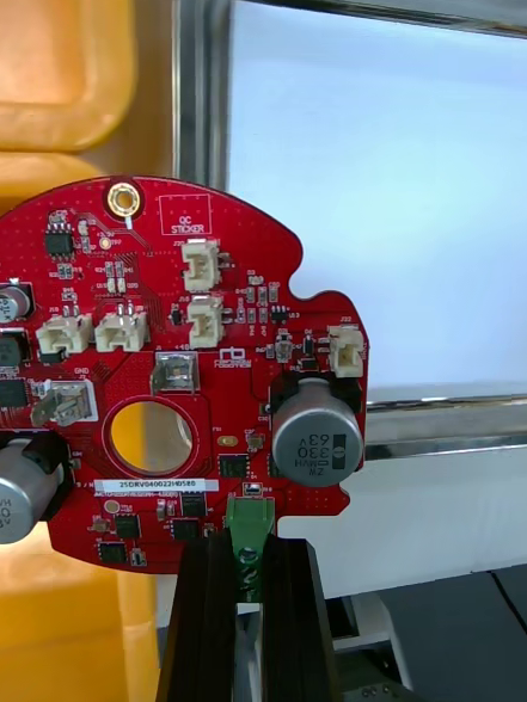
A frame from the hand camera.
**Question:** How far is the spot at [264, 394] from me, looking through this camera? Round it. Write numbers in words.
**Answer:** Eleven centimetres.

**Question:** How far is the spot at [25, 549] from me, looking through this camera? Round it. Write numbers in words.
**Answer:** Twenty-seven centimetres.

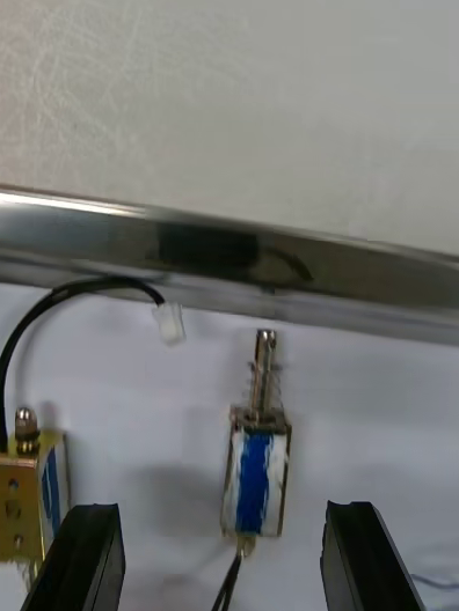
**Question:** How far is the spot at [67, 262] from me, looking through this camera? Round it. Write numbers in words.
**Answer:** Nine centimetres.

**Question:** How far is the spot at [237, 610] from me, looking through this camera? Round it. Write numbers in words.
**Answer:** Fourteen centimetres.

